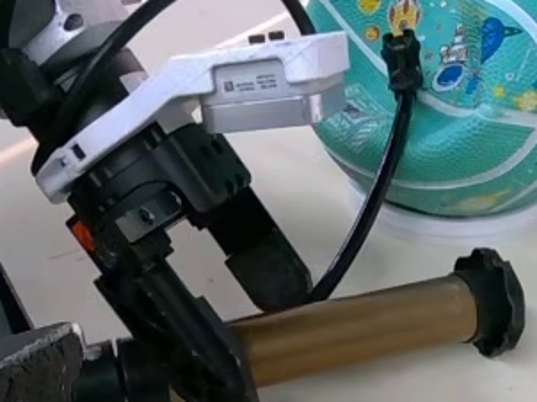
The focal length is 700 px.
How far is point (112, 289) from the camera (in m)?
0.254
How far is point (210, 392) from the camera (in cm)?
25.5
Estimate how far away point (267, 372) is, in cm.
26.4
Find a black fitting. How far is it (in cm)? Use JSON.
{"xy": [491, 278], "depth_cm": 28.2}
